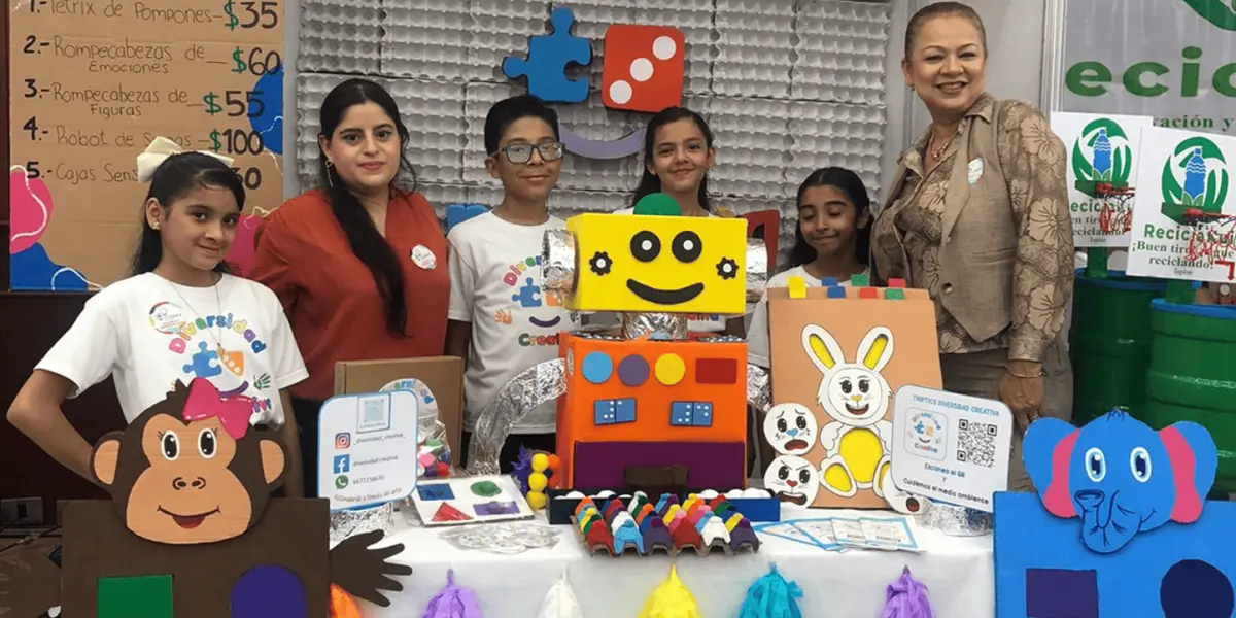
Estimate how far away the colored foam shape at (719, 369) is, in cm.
163.4
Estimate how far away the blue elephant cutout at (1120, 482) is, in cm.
140.7
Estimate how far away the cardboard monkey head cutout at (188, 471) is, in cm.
125.0
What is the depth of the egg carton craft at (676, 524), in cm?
144.0
